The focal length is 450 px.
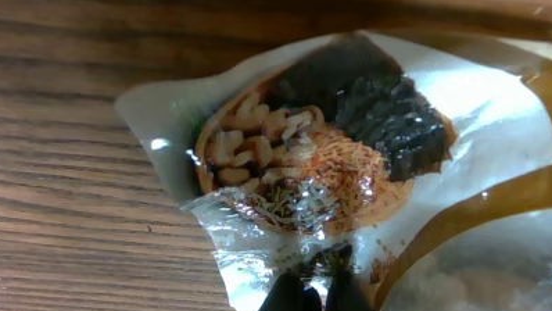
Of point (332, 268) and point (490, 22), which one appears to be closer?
point (490, 22)

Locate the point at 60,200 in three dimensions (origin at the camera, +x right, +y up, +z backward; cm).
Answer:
(-4.0, -0.8, -8.7)

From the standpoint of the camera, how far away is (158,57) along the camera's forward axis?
64 mm

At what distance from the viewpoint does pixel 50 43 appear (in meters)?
0.06

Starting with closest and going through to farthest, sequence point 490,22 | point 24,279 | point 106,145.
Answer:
point 490,22 → point 106,145 → point 24,279

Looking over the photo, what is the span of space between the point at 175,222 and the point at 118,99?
0.094ft

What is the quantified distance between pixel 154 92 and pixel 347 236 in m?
0.04

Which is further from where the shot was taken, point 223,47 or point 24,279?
point 24,279

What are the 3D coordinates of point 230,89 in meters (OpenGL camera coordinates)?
(-0.006, 0.009, -0.065)

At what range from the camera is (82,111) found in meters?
0.07

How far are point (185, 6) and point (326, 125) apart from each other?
0.03 metres

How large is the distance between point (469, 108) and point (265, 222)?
0.04 m

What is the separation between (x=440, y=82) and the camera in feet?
0.20

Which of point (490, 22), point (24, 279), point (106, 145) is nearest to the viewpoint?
point (490, 22)

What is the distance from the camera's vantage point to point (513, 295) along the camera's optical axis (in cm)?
8.1

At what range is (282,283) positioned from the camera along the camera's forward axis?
0.09m

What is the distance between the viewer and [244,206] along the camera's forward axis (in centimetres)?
7.4

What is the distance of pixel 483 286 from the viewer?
8.1cm

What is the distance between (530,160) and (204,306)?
0.08 meters

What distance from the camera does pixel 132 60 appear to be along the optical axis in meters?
0.06

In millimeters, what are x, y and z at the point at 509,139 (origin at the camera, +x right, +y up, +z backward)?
(35, 2, -65)

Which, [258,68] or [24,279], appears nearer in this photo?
[258,68]

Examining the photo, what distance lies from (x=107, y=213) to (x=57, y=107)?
25 millimetres
